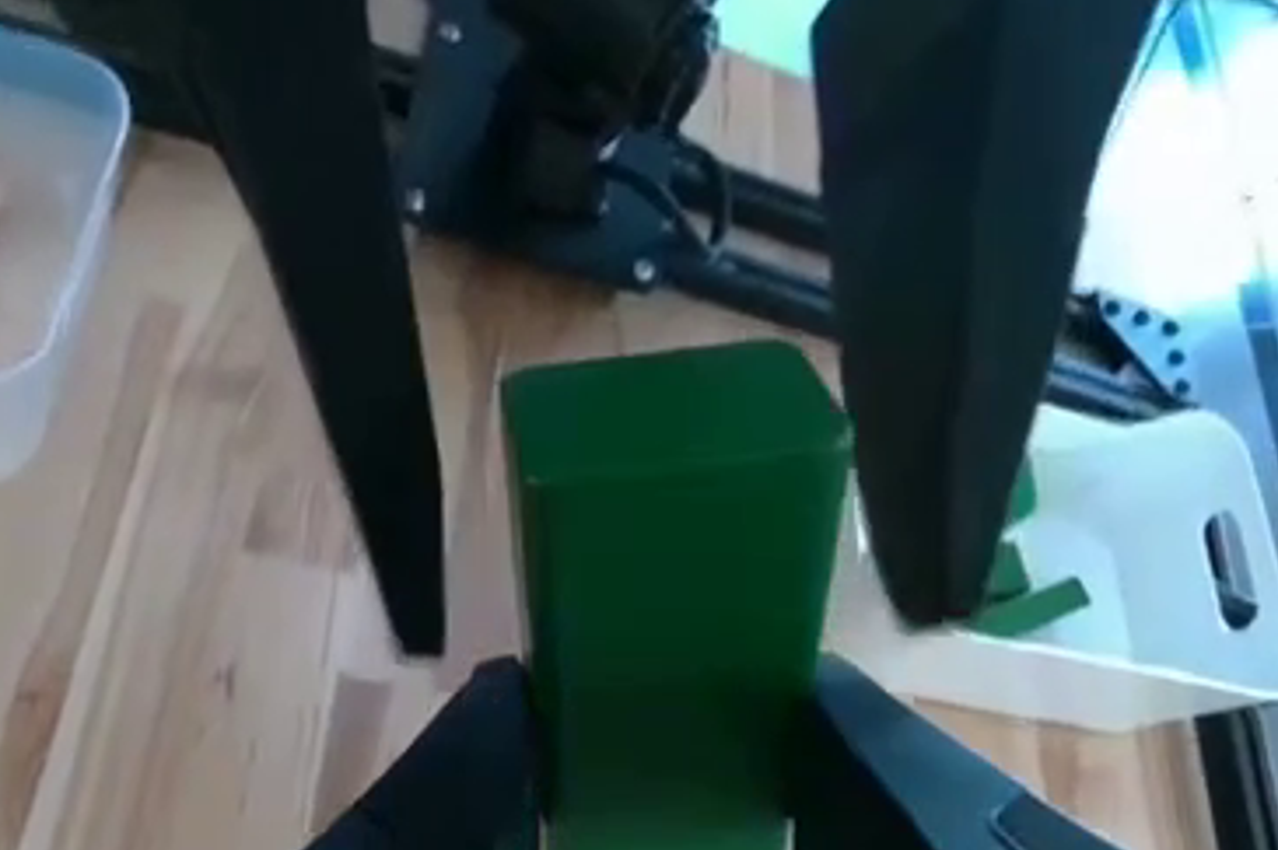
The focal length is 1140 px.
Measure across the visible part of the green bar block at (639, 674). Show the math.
Real size ~ 2.3 cm
Edges: (532, 685), (814, 658)
Apparent size = sqrt((814 - 532)**2 + (685 - 658)**2) = 283 px
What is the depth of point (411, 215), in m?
0.496
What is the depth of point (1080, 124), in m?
0.094
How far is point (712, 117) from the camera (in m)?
0.608
